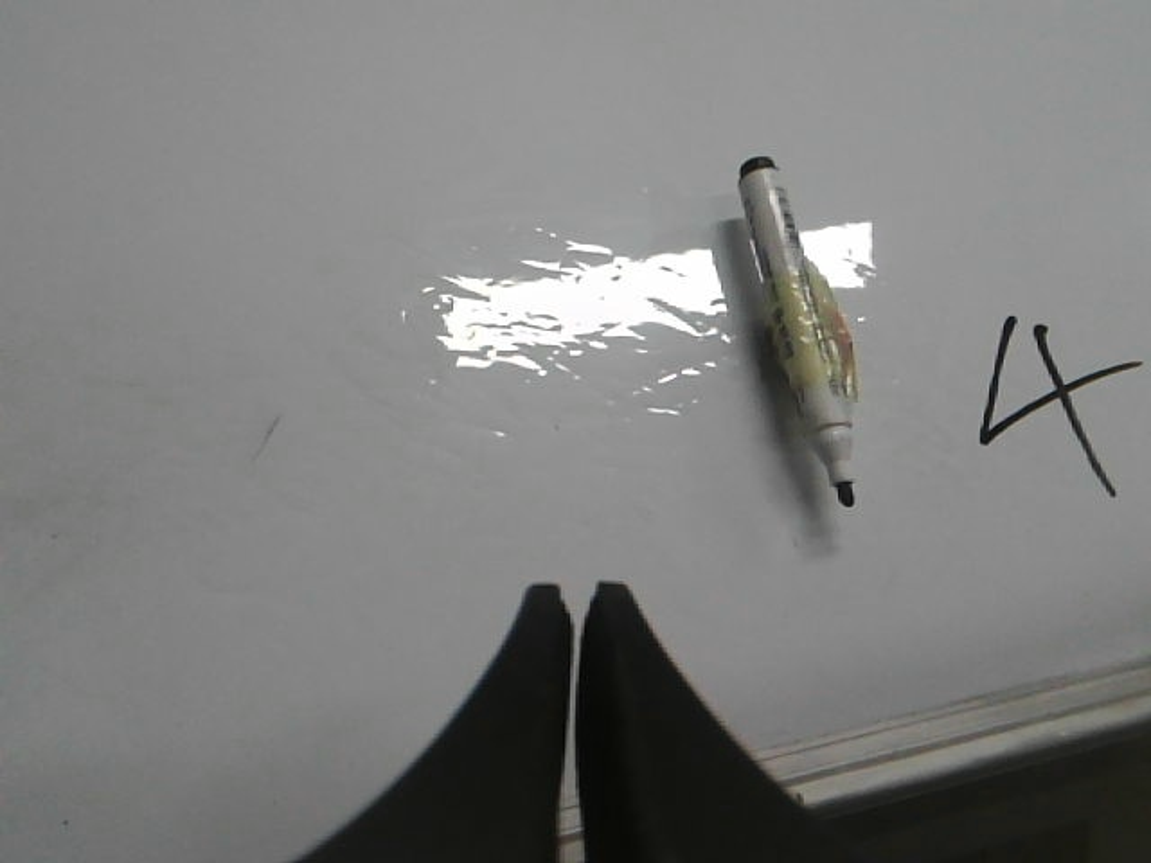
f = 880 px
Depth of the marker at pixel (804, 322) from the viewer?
around 291 mm
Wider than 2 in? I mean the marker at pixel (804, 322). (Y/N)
N
